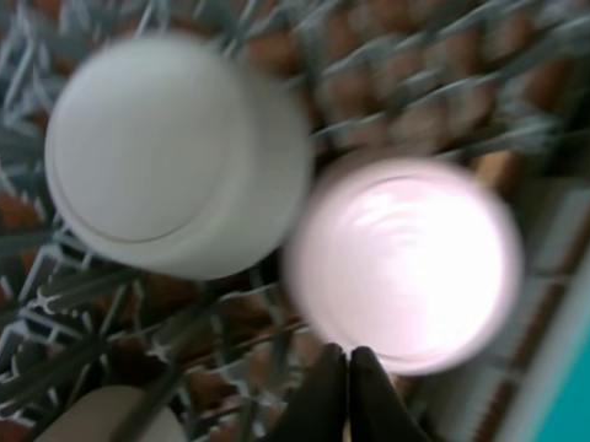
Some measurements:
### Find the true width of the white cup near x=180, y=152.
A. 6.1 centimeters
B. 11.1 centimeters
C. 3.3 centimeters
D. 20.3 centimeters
B.

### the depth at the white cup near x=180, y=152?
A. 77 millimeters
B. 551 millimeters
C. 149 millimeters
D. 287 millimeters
C.

